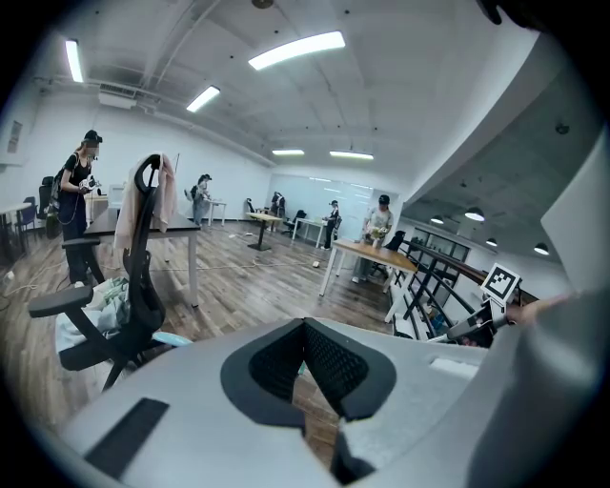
**Question:** Give me the range from the camera to the surface at (389, 300). Give it in feet.
**Answer:** 6.9 ft

**Question:** How far back from the lens is the surface at (387, 153) in feet?
**Answer:** 12.9 ft

**Question:** In this picture, how far from the camera is the surface at (307, 234) in feet?
**Answer:** 18.2 ft

**Question:** How much distance separates the camera from the surface at (305, 114) in feet?
**Answer:** 10.9 ft

**Question:** Camera distance of the surface at (361, 193) in feet?
**Answer:** 15.1 ft

**Question:** Figure out whether the surface at (321, 229) or the surface at (233, 316) is nearer the camera.
**Answer:** the surface at (233, 316)

